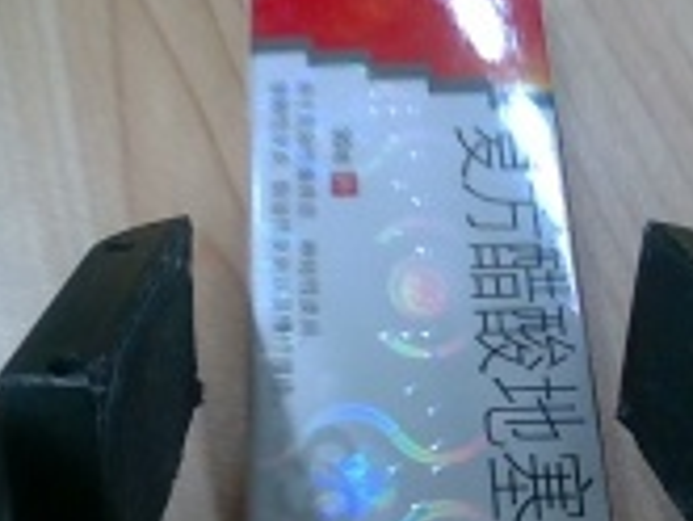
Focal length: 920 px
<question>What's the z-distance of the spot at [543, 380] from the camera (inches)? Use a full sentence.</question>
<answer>In this image, the depth of the spot at [543, 380] is roughly 4 inches.</answer>
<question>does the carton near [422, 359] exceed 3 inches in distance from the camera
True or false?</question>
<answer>True.</answer>
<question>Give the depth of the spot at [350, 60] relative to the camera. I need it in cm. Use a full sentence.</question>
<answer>The spot at [350, 60] appears at a camera distance of 12 centimeters.</answer>
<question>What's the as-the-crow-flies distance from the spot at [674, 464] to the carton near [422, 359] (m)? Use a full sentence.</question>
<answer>The actual distance between the spot at [674, 464] and the carton near [422, 359] is close to 0.03 meters.</answer>
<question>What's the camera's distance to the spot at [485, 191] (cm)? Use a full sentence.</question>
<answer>In this image, the depth of the spot at [485, 191] is roughly 11 centimeters.</answer>
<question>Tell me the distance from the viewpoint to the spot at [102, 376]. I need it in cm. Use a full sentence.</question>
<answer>From the viewpoint of this photo, the spot at [102, 376] is 7 centimeters away.</answer>
